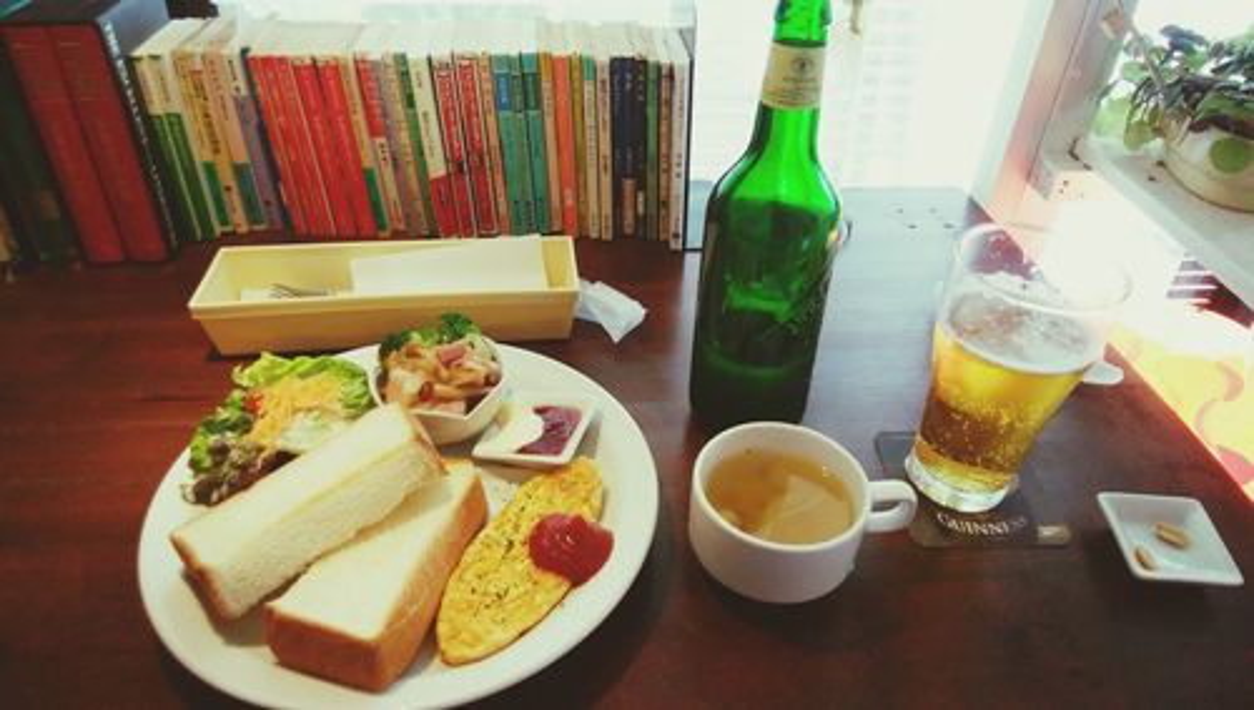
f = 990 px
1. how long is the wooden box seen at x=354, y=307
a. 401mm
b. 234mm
b.
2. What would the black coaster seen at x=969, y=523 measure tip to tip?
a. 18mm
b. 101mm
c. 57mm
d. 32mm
b.
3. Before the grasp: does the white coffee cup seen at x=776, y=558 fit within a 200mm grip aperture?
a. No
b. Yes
b.
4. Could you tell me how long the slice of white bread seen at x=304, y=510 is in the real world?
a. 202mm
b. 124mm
b.
